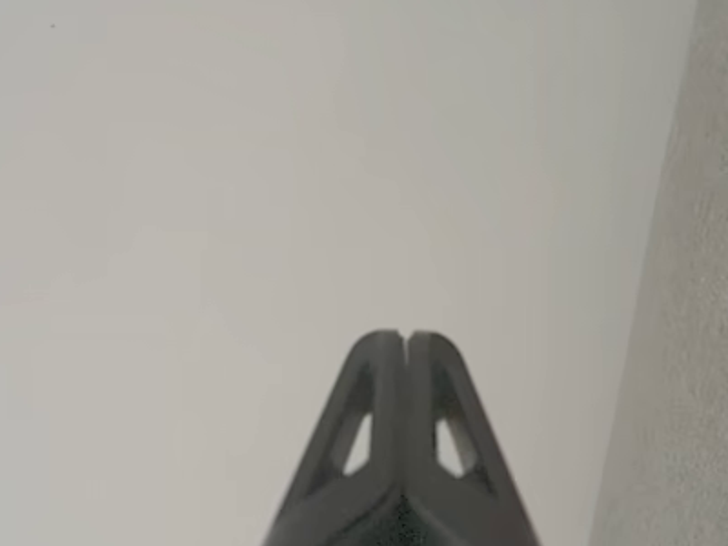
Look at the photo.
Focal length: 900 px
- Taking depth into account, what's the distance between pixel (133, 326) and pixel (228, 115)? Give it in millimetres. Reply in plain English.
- It comes to 169 millimetres.
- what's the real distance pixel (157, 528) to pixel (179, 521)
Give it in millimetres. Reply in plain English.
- Roughly 18 millimetres in a straight line.
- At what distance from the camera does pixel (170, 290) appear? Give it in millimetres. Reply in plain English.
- I'd say 628 millimetres.
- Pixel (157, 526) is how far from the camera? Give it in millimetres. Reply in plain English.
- 715 millimetres from the camera.
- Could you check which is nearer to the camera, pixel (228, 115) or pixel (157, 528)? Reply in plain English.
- The nearer one is pixel (228, 115).
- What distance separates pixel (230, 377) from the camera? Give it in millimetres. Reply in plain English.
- Estimated at 665 millimetres.
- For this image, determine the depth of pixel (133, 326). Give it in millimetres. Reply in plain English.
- The depth is 638 millimetres.
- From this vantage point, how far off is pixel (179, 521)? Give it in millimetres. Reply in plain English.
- 714 millimetres.
